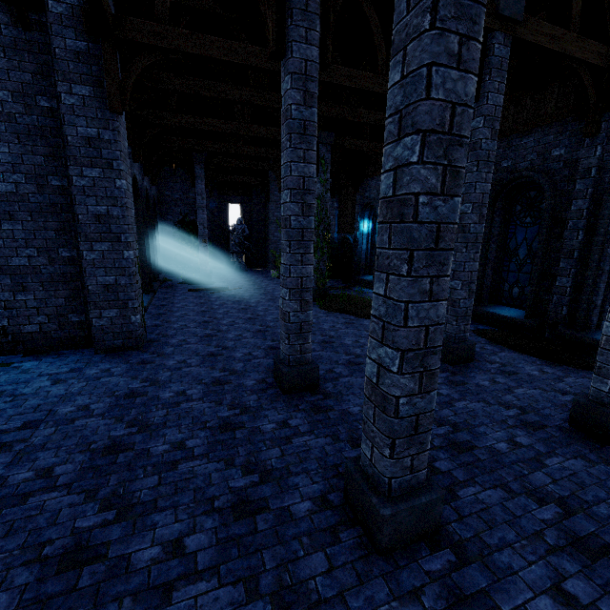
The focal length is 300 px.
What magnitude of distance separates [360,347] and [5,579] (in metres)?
6.90

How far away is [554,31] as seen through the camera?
6.08 metres

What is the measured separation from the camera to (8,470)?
12.2 feet

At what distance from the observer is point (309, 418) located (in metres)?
4.87

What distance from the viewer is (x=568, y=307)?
8.03 m

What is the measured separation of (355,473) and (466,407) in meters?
3.16

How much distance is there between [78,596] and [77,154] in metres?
7.32

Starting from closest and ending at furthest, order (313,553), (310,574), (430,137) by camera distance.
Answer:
1. (430,137)
2. (310,574)
3. (313,553)

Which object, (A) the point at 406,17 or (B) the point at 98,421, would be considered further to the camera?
(B) the point at 98,421

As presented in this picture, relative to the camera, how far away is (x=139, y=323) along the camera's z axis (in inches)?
295

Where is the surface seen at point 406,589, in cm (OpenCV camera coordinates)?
(84, 237, 254)

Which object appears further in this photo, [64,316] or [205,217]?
[205,217]

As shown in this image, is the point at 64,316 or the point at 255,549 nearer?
the point at 255,549

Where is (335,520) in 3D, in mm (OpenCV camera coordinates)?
(318, 2219, 3135)

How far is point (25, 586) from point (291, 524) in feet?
7.33

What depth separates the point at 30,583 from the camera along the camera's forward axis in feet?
8.28

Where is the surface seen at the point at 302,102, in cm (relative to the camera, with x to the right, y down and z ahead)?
(-4, -310, 467)

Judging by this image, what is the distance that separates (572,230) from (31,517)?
11.4 m

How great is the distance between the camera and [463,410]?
520 cm

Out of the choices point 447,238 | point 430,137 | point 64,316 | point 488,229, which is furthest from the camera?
point 488,229

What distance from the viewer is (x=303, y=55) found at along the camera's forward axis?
453cm

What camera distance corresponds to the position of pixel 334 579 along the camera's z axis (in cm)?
260

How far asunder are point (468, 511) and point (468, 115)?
3.78 meters
